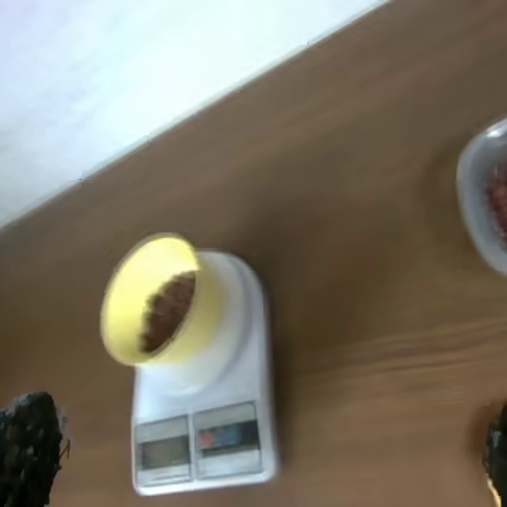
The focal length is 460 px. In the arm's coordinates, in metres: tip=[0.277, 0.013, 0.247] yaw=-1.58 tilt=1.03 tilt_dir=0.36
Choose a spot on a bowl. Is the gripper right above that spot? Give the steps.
Bowl: at (138, 310)
Where the gripper would land: (492, 473)
Error right in the picture ≈ -0.291 m
Error up in the picture ≈ 0.149 m
Picture right, in the arm's axes = (cos(yaw), sin(yaw)) = (cos(-1.58), sin(-1.58)) = (-0.009, -1.000)
Picture up, in the arm's axes = (-sin(yaw), cos(yaw)) = (1.000, -0.009)
Move = error right × picture right + error up × picture up = -0.291 × (-0.009, -1.000) + 0.149 × (1.000, -0.009) = (0.152, 0.290) m
Target = tip + move = (0.277, 0.013) + (0.152, 0.290) = (0.429, 0.303) m
Length of the move = √(0.152² + 0.290²) = 0.327 m
Lined up (within 0.02 m)? 0.327 ≥ 0.02, so no
